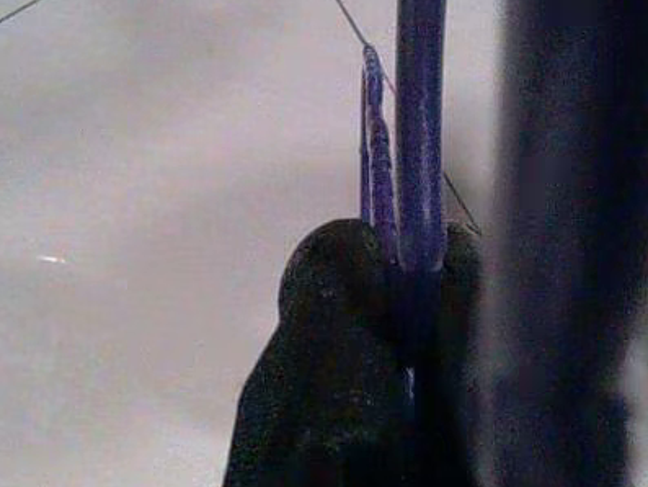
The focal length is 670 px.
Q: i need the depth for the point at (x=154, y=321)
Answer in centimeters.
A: 68.0 centimeters.
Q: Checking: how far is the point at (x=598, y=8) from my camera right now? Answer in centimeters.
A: 9.4 centimeters.
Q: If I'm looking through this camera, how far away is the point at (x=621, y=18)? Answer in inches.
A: 4.0 inches.
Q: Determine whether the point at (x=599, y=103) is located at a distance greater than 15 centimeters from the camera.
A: Nope.
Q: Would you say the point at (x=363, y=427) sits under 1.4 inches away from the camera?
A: Nope.
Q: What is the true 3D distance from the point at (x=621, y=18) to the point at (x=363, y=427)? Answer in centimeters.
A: 8.0 centimeters.
